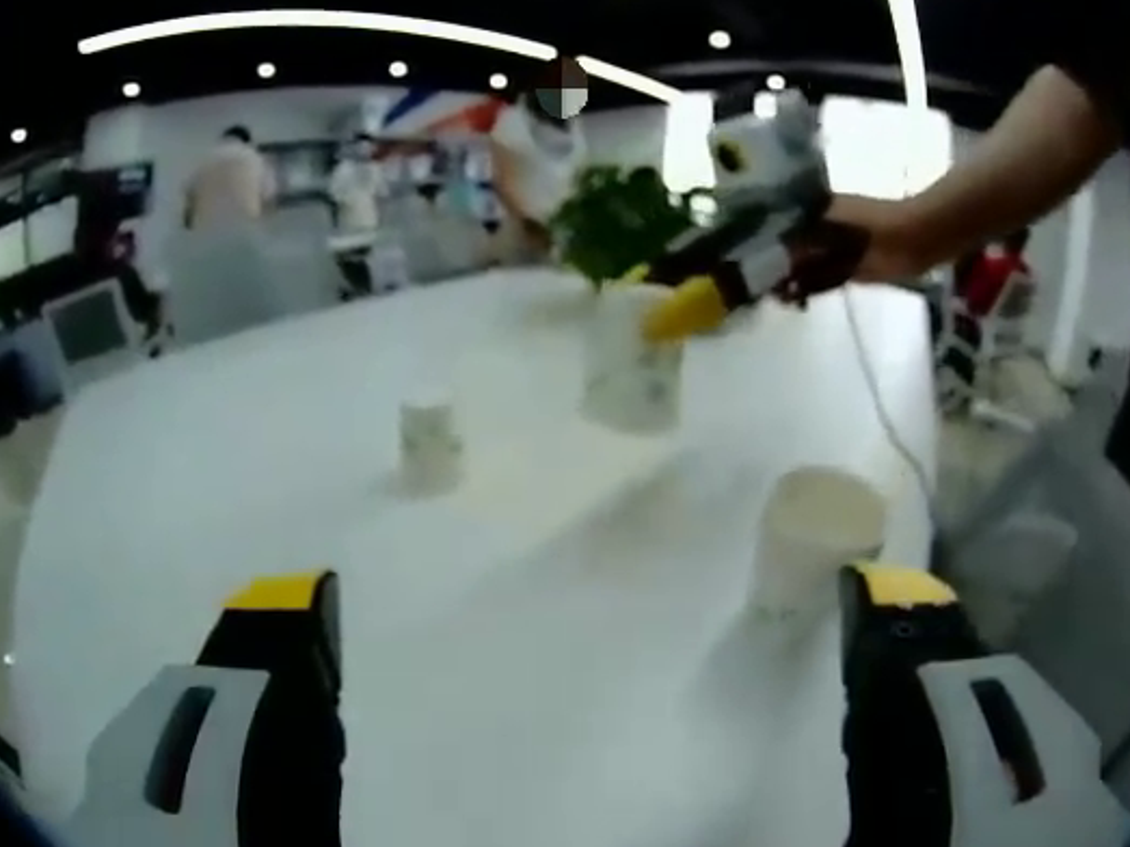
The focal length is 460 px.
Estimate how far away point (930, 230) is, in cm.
24.1
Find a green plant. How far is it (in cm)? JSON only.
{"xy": [621, 219], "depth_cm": 73.7}
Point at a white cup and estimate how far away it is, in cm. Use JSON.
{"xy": [822, 517], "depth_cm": 19.8}
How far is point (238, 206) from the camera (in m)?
1.74
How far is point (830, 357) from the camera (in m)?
0.74
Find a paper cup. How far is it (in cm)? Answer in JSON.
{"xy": [629, 374], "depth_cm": 27.0}
